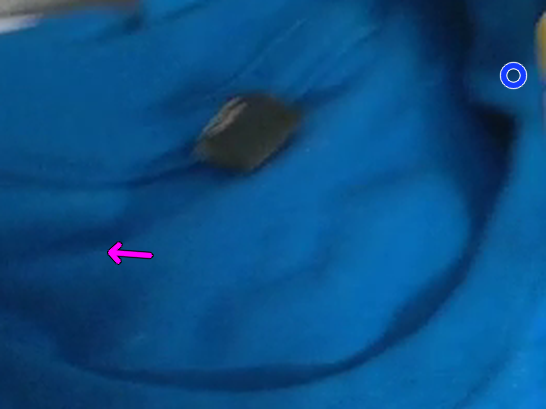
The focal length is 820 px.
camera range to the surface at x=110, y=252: 13.2 centimeters
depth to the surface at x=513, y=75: 17.6 centimeters
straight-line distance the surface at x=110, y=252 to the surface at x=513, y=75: 9.5 centimeters
